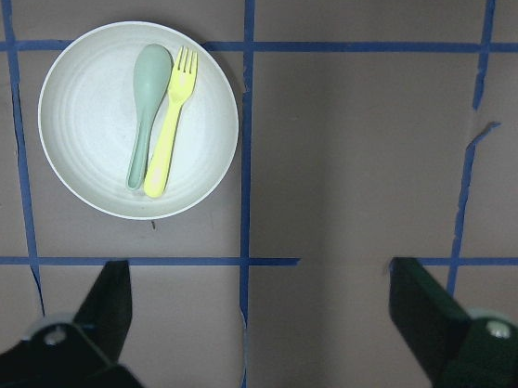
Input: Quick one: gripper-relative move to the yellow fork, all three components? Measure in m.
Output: The gripper-frame move from the fingertips to the yellow fork is 0.079m left, 0.020m up and 0.286m forward.
